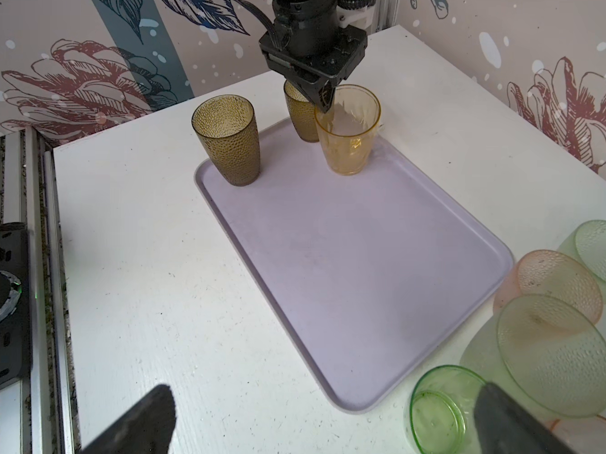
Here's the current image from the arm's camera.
Compute the lateral displacement of the lilac tray located at (353, 259) from the center of the fingertips. Answer in cm.

About 3.7 cm right, I think.

what's the forward distance to the lilac tray located at (353, 259) from the fingertips along the gripper's axis
Answer in cm.

That'd be 26.0 cm.

